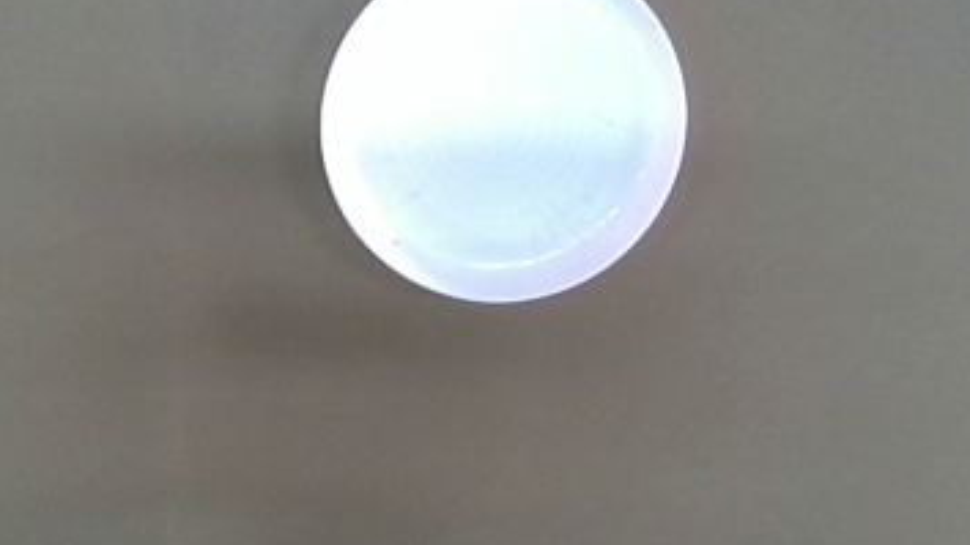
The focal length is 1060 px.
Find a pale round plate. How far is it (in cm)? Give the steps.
Position in the image: (502, 116)
Edges: (321, 121), (686, 121)
Apparent span = 686 - 321 = 365 px
Real span ≈ 18.5 cm
Distance = focal length * real span / apparent span = 1060 * 18.5 / 365 = 53.7 cm
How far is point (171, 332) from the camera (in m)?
0.58
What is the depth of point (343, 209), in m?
0.55
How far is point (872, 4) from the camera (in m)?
0.54
